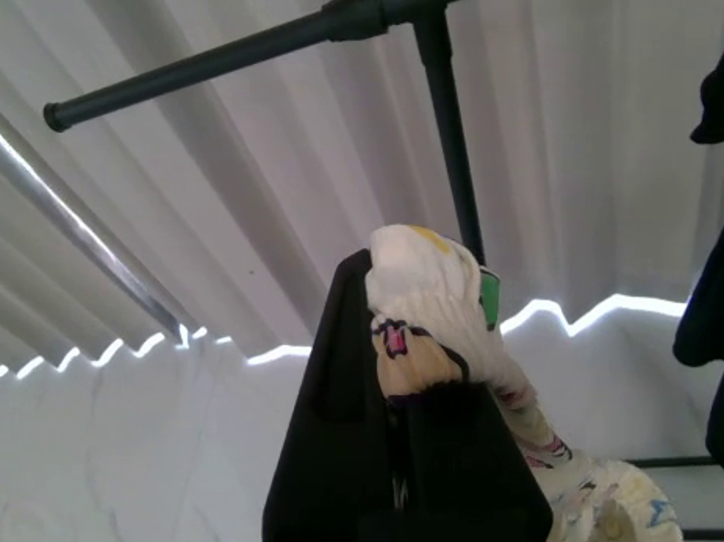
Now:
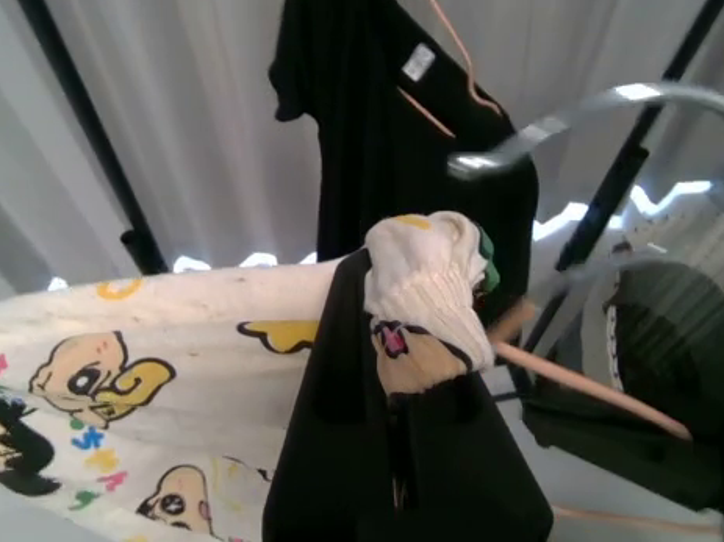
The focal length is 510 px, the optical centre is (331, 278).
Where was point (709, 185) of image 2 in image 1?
out of view
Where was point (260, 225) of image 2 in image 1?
[552, 270]
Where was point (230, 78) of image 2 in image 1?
[542, 116]
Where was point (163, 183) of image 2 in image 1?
[453, 228]
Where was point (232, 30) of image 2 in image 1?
[553, 65]
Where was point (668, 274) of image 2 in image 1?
out of view
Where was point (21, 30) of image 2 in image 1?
[347, 94]
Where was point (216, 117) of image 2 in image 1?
[519, 159]
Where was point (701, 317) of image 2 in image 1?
out of view
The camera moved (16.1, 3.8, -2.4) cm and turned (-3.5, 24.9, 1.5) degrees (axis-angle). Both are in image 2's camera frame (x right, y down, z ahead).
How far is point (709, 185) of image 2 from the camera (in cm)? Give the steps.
Same point in image 1: out of view, so can't triangulate
Depth ≈ 161.1 cm
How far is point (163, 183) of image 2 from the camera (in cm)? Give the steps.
Same point in image 1: (453, 228)
Lens distortion: small
Without the rotation = (453, 228) rotated by (3.5, -24.9, -1.5) degrees = (226, 196)
Disparity in x = 226 − 163 = 63 px
Pixels from centre = 226 − 331 = -105 px
Depth = (focal length × move right − pixels from centre × move ahead) ÷ disparity = (510 × 16.1 − (-105) × (-2.4)) ÷ 63 = (8211 − 252) ÷ 63 = 7959 ÷ 63 = 126.3 cm
